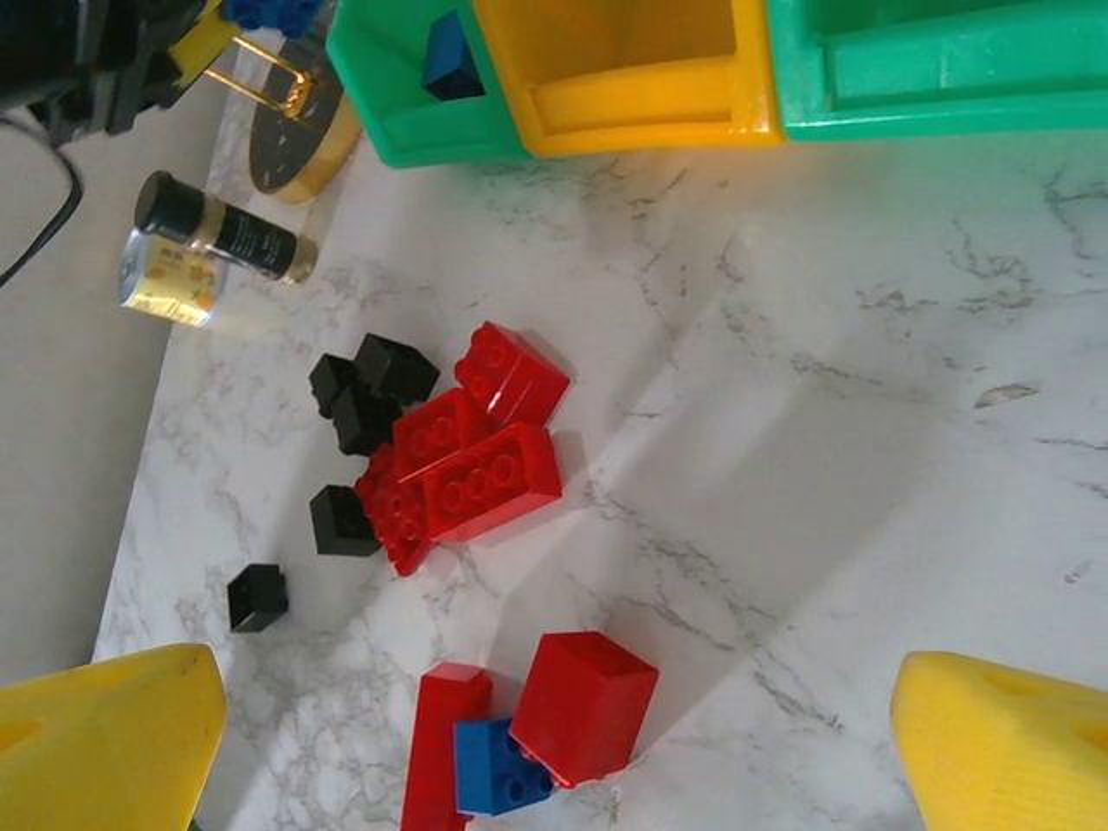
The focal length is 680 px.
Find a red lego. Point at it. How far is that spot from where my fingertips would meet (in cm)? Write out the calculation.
Where the fingertips would meet: pixel (558, 684), depth ≈ 9.3 cm
Red lego: pixel (586, 691), depth ≈ 22.2 cm
Ahead = object depth - fingertip depth = 22.2 - 9.3 = 12.9 cm
Right of the fingertips ≈ 1.0 cm
Down from the fingertips ≈ 5.2 cm
Straight-line distance = √(ahead² + right² + down²) = √(12.9² + 1.0² + 5.2²) = 13.9 cm
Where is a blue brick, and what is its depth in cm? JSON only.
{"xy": [452, 78], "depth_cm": 35.0}
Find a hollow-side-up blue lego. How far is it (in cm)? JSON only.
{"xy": [497, 783], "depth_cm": 24.3}
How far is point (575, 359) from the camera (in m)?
0.297
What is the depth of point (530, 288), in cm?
32.4
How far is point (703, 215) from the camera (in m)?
0.266
